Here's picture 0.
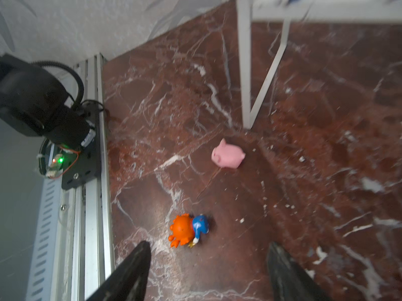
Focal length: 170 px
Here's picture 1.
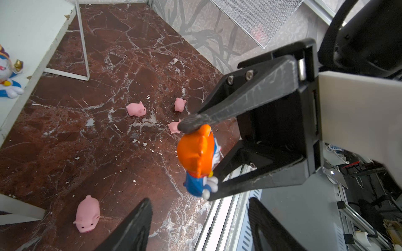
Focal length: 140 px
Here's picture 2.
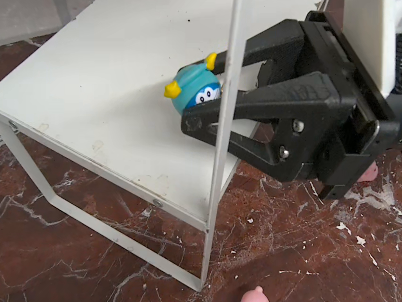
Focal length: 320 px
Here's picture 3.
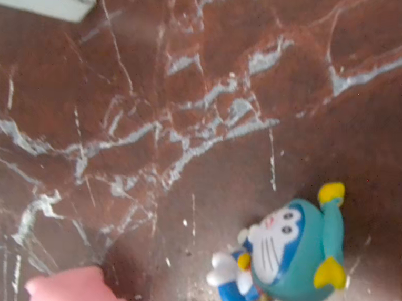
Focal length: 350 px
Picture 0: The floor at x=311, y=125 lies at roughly 25.1 centimetres from the camera.
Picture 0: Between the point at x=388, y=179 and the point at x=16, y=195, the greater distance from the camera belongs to the point at x=16, y=195.
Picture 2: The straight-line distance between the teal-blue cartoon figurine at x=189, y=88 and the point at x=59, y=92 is 13.1 centimetres.
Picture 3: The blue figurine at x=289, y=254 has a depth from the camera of 9.7 centimetres.
